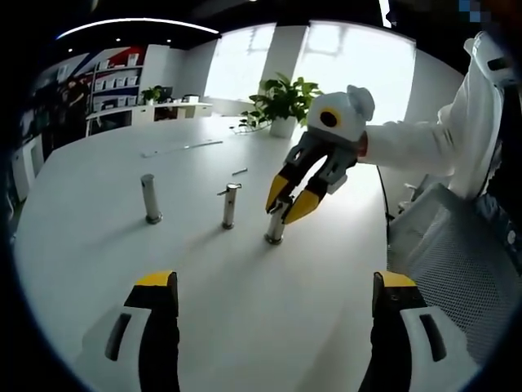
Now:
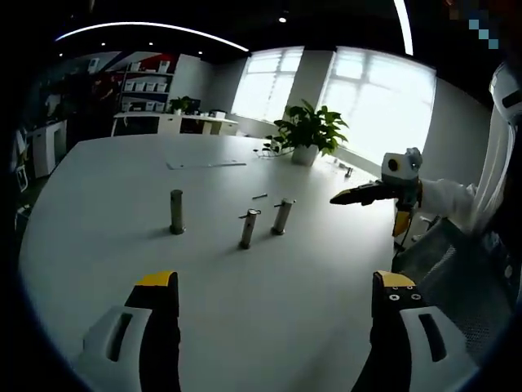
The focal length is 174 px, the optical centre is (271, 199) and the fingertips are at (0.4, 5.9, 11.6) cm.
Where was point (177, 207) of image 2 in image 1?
[150, 194]
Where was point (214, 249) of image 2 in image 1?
[195, 234]
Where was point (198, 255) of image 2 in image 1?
[179, 242]
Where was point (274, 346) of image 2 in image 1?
[276, 337]
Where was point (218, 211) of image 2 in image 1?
[196, 193]
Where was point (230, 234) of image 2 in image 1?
[210, 216]
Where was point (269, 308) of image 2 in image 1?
[264, 292]
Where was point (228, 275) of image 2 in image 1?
[214, 261]
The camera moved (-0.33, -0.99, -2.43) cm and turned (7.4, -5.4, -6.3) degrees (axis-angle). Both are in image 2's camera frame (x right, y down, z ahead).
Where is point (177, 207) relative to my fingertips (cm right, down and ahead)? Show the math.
Match in image 1: (150, 194)
Lens distortion: too large to triangulate
Depth: about 21.7 cm
Right of the camera: about -13.2 cm
Down from the camera: about 1.1 cm
From the fingertips = (right, down, depth) - fingertips = (-13.2, 1.1, 21.7) - (0.4, 5.9, 11.6) = (-13.6, -4.8, 10.1) cm
Between the fingers? no
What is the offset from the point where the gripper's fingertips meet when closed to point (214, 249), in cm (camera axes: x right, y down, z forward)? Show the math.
Match in image 1: (195, 234)
Lens distortion: small
Without the rotation = (195, 234) rotated by (-7.4, 5.4, 6.3) degrees = (207, 249)
Shift in x = 207 - 214 = -7 px, too small to triangulate
Depth: about 23.3 cm
Right of the camera: about -8.2 cm
Down from the camera: about 7.2 cm
From the fingertips = (right, down, depth) - fingertips = (-8.2, 7.2, 23.3) - (0.4, 5.9, 11.6) = (-8.6, 1.3, 11.7) cm
Between the fingers? no
